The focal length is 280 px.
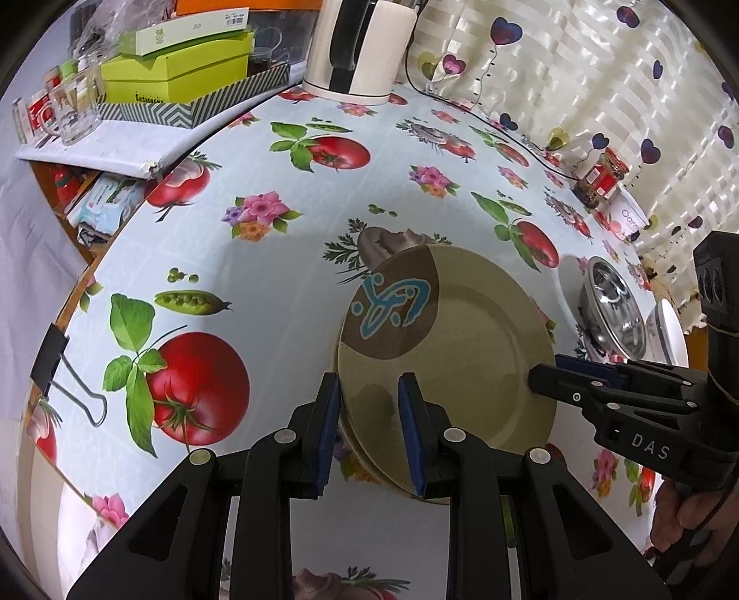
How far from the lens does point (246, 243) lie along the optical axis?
18.6 cm

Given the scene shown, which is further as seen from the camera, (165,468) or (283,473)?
(165,468)

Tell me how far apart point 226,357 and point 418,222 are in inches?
7.30

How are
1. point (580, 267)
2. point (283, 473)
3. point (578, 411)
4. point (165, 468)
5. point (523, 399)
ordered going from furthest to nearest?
point (580, 267) > point (578, 411) > point (523, 399) > point (165, 468) > point (283, 473)

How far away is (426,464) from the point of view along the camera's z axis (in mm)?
69

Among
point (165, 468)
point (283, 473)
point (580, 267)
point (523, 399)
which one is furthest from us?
point (580, 267)

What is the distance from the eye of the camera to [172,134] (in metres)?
0.231

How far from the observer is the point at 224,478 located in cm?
6.2

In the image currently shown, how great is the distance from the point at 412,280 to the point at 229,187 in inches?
6.90

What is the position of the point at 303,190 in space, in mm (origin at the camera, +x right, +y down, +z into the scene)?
(-54, -101, 222)

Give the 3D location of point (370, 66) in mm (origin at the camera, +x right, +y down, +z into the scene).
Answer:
(3, -338, 287)

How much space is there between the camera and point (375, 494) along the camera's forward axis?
133 mm

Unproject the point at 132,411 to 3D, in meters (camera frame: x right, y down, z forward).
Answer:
(-0.138, 0.060, 0.117)

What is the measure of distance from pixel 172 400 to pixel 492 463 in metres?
0.159

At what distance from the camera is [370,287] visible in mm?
146

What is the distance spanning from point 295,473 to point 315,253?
6.14 inches

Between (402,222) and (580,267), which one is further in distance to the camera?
(580,267)

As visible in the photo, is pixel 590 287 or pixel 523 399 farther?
pixel 590 287

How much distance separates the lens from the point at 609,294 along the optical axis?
0.256 m

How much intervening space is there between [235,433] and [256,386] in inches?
1.16

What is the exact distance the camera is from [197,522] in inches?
1.61

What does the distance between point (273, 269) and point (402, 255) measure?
8.6 centimetres

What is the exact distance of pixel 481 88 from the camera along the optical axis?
41.1 cm
